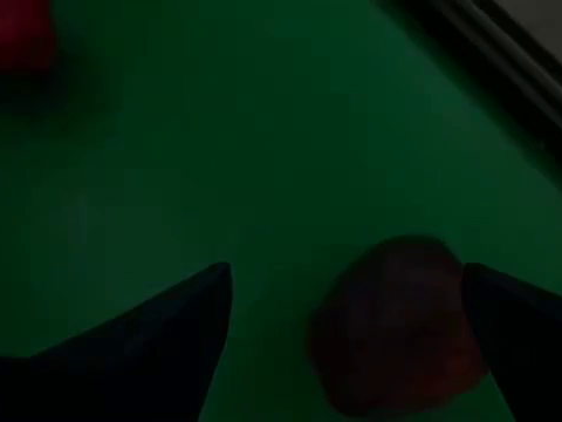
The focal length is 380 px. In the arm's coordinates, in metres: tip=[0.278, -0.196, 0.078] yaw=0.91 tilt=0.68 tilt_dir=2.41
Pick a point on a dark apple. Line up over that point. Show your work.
Dark apple: at (398, 322)
Spot straight below the gripper: (333, 295)
Offset right in the image ≈ 0.021 m
Offset up in the image ≈ -0.011 m
Image right, in the arm's axes = (cos(yaw), sin(yaw)) = (cos(0.91), sin(0.91)) = (0.614, 0.790)
Image up, in the arm's axes = (-sin(yaw), cos(yaw)) = (-0.790, 0.614)
Move = offset right * image right + offset up * image up = 0.021 * (0.614, 0.790) + (-0.011) * (-0.790, 0.614) = (0.022, 0.010) m
New position = tip + move = (0.278, -0.196) + (0.022, 0.010) = (0.300, -0.186) m
Distance to move = sqrt(0.022^2 + 0.010^2) = 0.024 m
Lined up before the move (within 0.02 m)? 0.024 >= 0.02, so no
